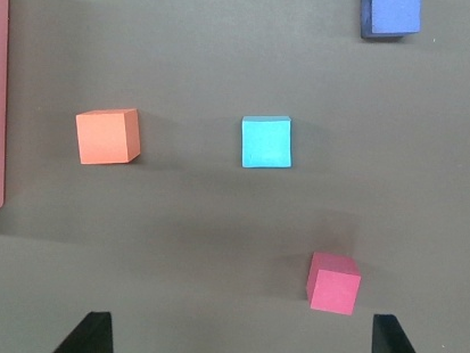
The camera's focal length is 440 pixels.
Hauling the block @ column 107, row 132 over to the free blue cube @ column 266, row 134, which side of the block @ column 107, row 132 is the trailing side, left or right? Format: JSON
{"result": "left"}

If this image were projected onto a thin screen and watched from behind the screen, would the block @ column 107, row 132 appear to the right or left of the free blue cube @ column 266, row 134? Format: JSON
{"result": "right"}

